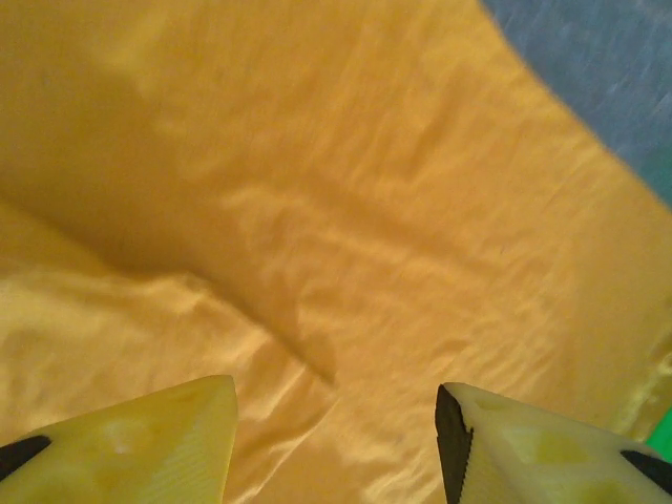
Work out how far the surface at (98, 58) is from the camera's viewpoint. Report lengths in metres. About 0.118 metres.
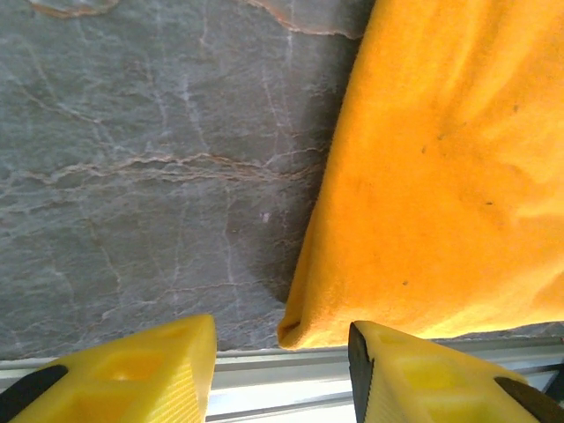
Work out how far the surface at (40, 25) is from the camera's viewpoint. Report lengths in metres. About 0.070 metres.
